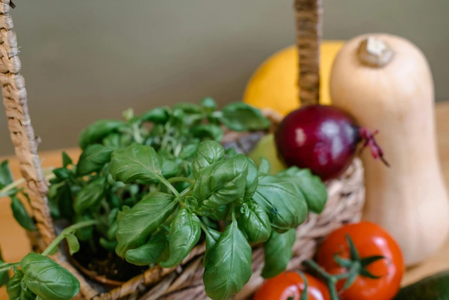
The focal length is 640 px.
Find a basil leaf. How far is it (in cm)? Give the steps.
Pixel: (227, 265)
Endpoints: (218, 299), (236, 222)
Size in the image = √((236 − 218)² + (299 − 222)²) = 79 px
Physical size ≈ 5.1 cm
Depth = focal length × physical size ÷ size in the image = 640 × 5.1 ÷ 79 = 41.3 cm
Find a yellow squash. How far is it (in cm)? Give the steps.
Pixel: (285, 79)
Endpoints: (244, 100), (343, 43)
Size in the image = √((343 − 244)² + (100 − 43)²) = 114 px
Physical size ≈ 13.1 cm
Depth = focal length × physical size ÷ size in the image = 640 × 13.1 ÷ 114 = 73.5 cm
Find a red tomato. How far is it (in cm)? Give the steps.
Pixel: (291, 288)
Endpoints: (257, 290), (327, 288)
Size in the image = √((327 − 257)² + (290 − 288)²) = 70 px
Physical size ≈ 5.7 cm
Depth = focal length × physical size ÷ size in the image = 640 × 5.7 ÷ 70 = 52.1 cm
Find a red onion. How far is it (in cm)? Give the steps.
Pixel: (322, 141)
Endpoints: (275, 135), (381, 149)
Size in the image = √((381 − 275)² + (149 − 135)²) = 107 px
Physical size ≈ 9.3 cm
Depth = focal length × physical size ÷ size in the image = 640 × 9.3 ÷ 107 = 55.6 cm
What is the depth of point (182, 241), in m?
0.399
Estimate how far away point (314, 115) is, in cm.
56.4
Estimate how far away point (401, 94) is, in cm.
58.8
